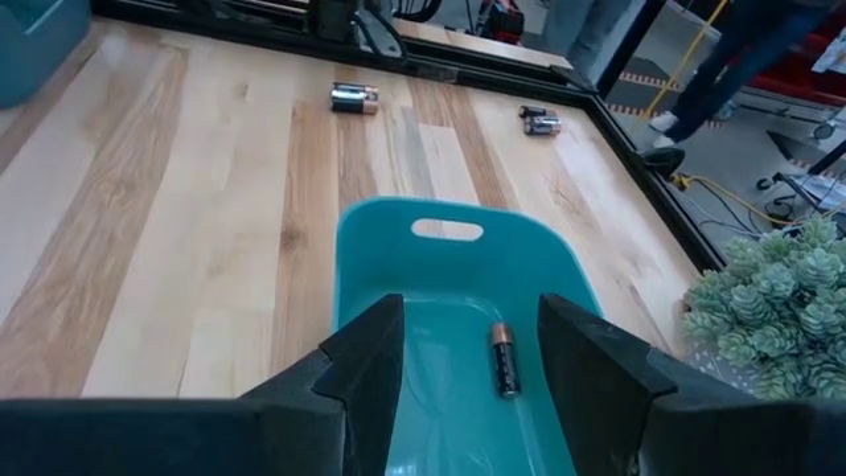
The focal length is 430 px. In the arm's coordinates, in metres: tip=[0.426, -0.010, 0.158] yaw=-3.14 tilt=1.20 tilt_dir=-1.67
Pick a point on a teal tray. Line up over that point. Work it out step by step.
Teal tray: pixel (456, 283)
Where the gripper would land: below the picture
Gap right in the picture: about 0.046 m
Gap up in the picture: about 0.136 m
Picture right, in the arm's axes = (cos(yaw), sin(yaw)) = (cos(-3.14), sin(-3.14)) = (-1.000, -0.002)
Picture up, in the arm's axes = (-sin(yaw), cos(yaw)) = (0.002, -1.000)
Move = gap right * picture right + gap up * picture up = 0.046 * (-1.000, -0.002) + 0.136 * (0.002, -1.000) = (-0.046, -0.136) m
Target = tip + move = (0.426, -0.010) + (-0.046, -0.136) = (0.380, -0.146) m
Length of the move = sqrt((-0.046)^2 + (-0.136)^2) = 0.144 m
Already lined up (within 0.02 m)? 0.144 >= 0.02, so no
